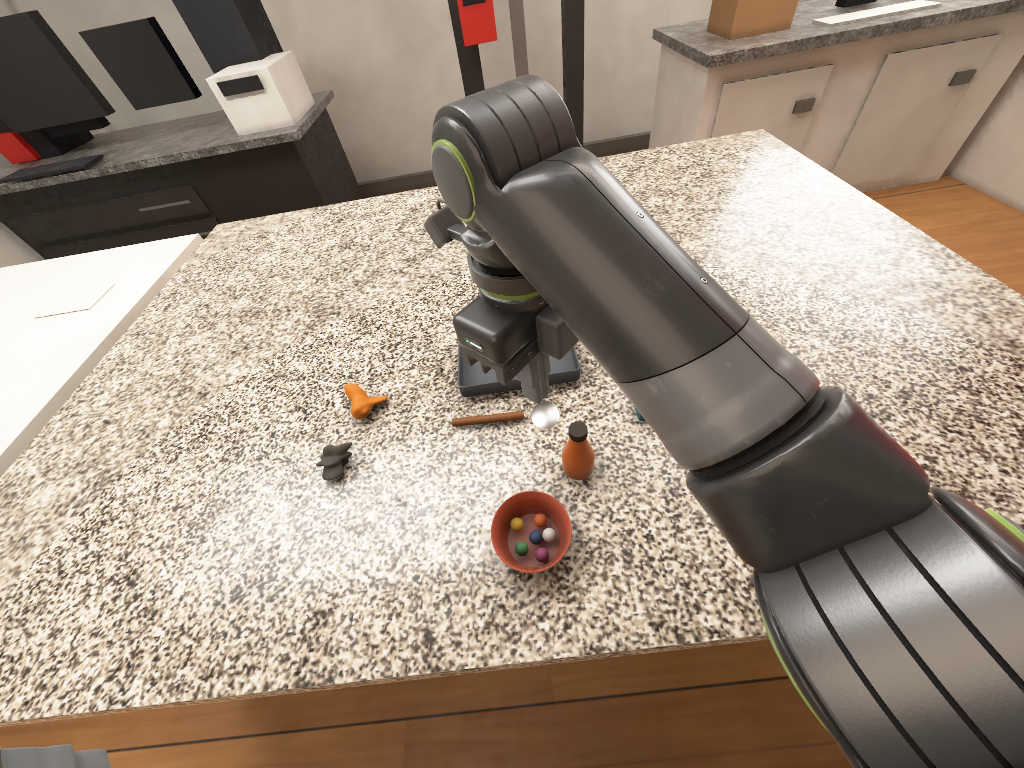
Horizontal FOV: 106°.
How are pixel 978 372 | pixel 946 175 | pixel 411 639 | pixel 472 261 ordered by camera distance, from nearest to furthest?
pixel 472 261, pixel 411 639, pixel 978 372, pixel 946 175

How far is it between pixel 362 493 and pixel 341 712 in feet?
3.295

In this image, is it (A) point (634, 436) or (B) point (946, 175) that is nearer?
(A) point (634, 436)

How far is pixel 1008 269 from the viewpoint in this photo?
1.997 meters

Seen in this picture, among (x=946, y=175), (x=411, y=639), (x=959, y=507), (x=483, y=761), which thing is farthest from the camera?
(x=946, y=175)

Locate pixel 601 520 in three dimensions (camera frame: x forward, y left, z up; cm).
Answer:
(58.4, -13.6, -20.7)

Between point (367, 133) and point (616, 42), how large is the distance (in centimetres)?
220.2

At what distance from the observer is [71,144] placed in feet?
8.219

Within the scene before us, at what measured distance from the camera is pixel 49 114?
220.7 cm

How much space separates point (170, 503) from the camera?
70.6cm

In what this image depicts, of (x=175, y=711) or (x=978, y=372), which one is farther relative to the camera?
(x=175, y=711)

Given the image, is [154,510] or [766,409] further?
[154,510]

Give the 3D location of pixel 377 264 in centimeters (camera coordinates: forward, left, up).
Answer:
(115.3, 40.3, 35.8)

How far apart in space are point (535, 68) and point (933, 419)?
3.705 metres

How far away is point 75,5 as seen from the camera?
8.831 ft

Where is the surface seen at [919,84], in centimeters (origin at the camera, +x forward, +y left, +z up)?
(215.2, -227.8, 167.4)

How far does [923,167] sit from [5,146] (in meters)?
5.801

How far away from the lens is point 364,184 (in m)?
3.596

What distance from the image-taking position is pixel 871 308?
0.785m

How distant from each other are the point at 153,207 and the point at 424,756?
316.2 centimetres

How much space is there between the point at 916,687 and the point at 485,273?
25.8 cm

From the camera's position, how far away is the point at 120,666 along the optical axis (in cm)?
54.2

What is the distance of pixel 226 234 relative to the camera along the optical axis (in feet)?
4.710
